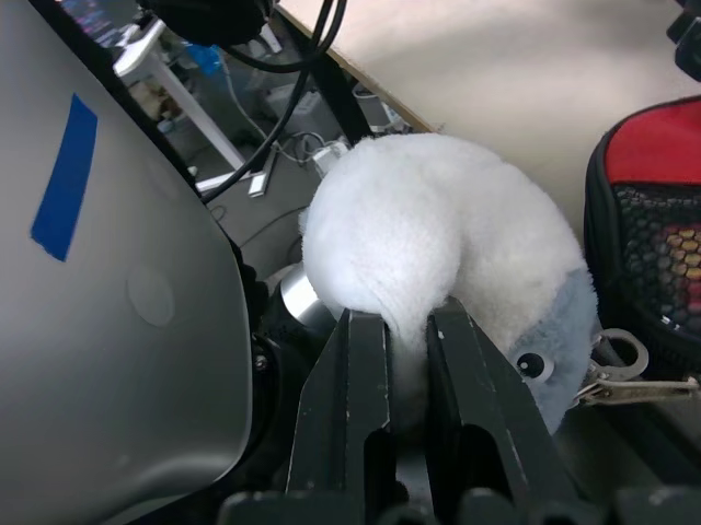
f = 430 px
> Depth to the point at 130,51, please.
1045mm.
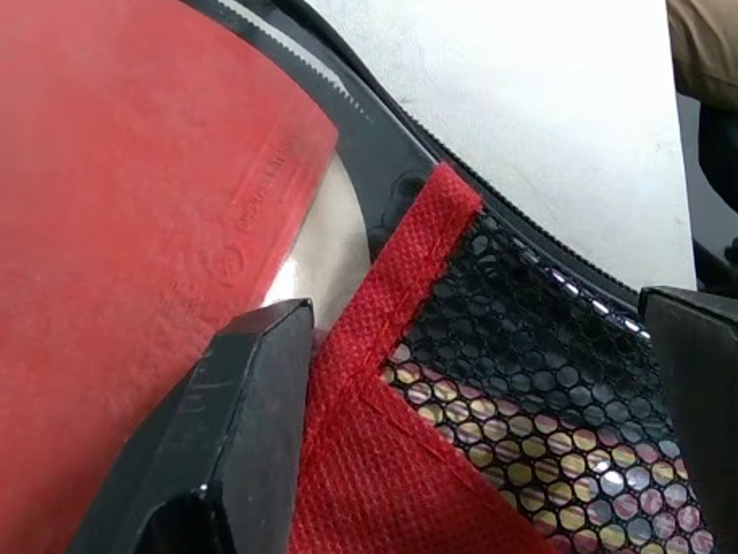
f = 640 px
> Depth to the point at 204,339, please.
103mm.
